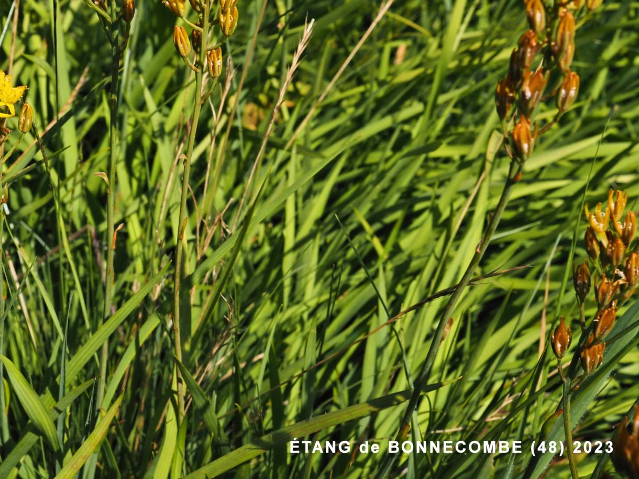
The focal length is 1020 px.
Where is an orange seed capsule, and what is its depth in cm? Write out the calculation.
Position in the image: (522, 138)
Opposite edges: (522, 114), (522, 159)
Size in the image = 159 − 114 = 45 px
Real size ≈ 1.2 cm
Depth = focal length × real size ÷ size in the image = 1020 × 1.2 ÷ 45 = 27.2 cm
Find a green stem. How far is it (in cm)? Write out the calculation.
Position in the image: (184, 214)
Opposite edges: (178, 420), (205, 7)
Size in the image = √((205 − 178)² + (420 − 7)²) = 414 px
Real size ≈ 13.3 cm
Depth = focal length × real size ÷ size in the image = 1020 × 13.3 ÷ 414 = 32.8 cm
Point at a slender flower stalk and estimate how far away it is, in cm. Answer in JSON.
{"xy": [1, 305], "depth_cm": 34.9}
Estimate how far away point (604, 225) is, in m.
0.296
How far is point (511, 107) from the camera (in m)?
0.275
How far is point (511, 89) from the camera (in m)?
0.269
